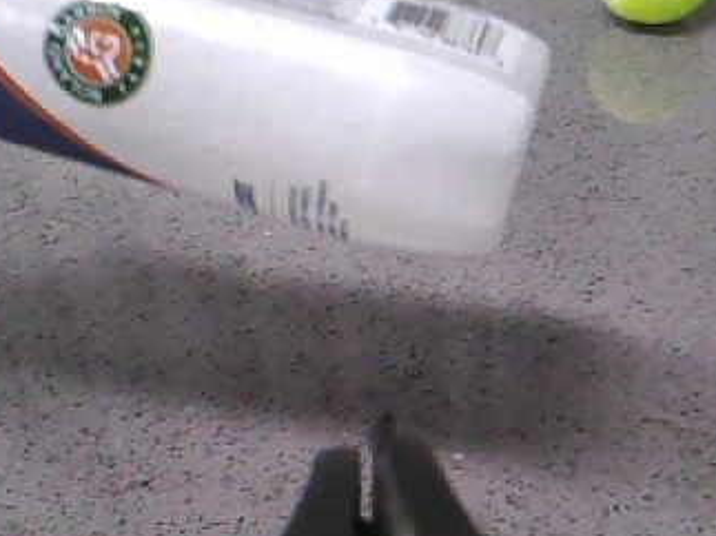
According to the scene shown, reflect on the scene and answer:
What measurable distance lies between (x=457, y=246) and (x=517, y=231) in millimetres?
181

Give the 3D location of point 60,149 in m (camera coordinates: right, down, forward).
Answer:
(-0.085, -0.034, 0.310)

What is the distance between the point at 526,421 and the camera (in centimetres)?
37.4

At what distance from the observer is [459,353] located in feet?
1.332

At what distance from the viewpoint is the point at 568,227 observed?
0.469 m

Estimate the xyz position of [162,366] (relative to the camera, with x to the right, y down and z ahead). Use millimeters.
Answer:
(-73, 37, 411)

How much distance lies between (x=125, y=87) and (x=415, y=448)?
8.01 inches

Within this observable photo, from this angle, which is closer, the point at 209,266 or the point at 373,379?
the point at 373,379

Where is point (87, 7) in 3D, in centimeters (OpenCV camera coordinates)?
(-7.2, -7.0, 28.9)

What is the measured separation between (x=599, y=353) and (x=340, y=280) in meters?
0.110

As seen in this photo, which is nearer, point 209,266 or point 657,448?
point 657,448

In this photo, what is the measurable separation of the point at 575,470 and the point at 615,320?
8.1cm

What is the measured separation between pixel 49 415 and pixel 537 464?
0.566 ft

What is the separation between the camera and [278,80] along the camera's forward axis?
283 mm

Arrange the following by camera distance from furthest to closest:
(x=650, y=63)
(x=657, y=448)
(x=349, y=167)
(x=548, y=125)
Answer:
(x=650, y=63), (x=548, y=125), (x=657, y=448), (x=349, y=167)

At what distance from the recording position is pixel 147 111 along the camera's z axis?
29.2 cm

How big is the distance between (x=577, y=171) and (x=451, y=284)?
0.104 meters

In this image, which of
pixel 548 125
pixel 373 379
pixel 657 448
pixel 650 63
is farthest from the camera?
pixel 650 63

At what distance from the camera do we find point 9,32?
11.55 inches

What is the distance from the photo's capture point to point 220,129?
28.9 centimetres

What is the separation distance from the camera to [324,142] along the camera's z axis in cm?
28.3

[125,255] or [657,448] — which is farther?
[125,255]

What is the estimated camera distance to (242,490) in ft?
1.175
